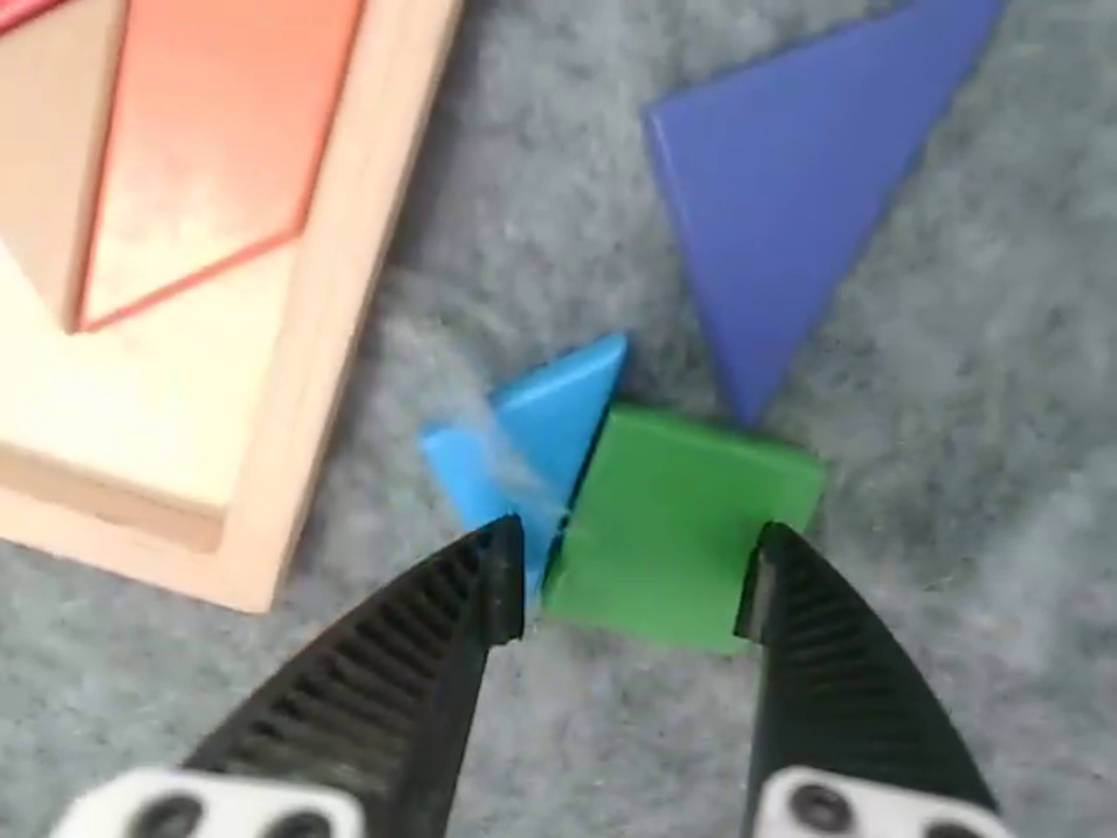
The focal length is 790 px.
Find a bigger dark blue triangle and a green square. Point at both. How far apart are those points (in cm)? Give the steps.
Bigger dark blue triangle: pixel (781, 157), depth ≈ 10.1 cm
Green square: pixel (676, 498), depth ≈ 11.9 cm
Gap in the image plane ≈ 4.7 cm
Depth gap = 11.9 − 10.1 = 1.8 cm
Straight-line distance = √(gap in the image plane² + depth gap²) = √(4.7² + 1.8²) = 5.0 cm
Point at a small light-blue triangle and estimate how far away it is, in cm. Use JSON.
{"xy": [548, 411], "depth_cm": 11.5}
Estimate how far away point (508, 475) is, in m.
0.117
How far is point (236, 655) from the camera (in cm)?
14.3
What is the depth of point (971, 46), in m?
0.097
